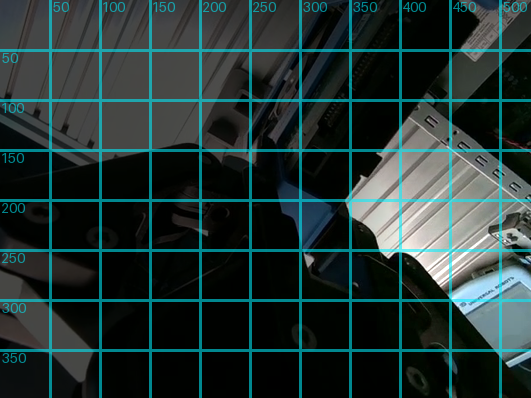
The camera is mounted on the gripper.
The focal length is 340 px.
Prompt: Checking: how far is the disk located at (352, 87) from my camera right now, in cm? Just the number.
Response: 11.7

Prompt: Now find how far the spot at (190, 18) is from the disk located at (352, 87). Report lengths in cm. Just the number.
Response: 34.5

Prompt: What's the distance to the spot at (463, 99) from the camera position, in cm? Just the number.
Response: 27.6

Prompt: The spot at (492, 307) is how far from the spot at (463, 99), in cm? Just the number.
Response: 44.7

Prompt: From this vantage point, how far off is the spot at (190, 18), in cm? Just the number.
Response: 39.2

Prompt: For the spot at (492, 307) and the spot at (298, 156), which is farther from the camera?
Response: spot at (492, 307)

